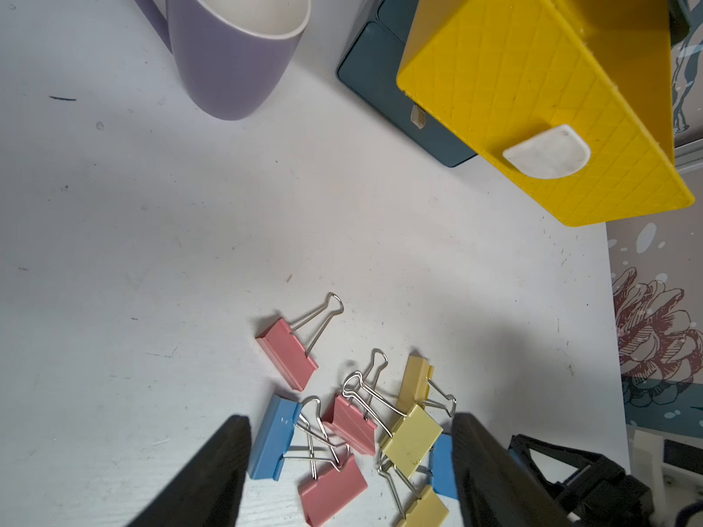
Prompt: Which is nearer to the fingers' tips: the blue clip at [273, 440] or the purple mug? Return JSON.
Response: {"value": "blue clip"}

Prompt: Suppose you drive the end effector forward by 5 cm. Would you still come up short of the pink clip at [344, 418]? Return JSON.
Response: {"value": true}

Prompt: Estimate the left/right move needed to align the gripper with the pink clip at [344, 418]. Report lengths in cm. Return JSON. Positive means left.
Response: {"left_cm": 0.7}

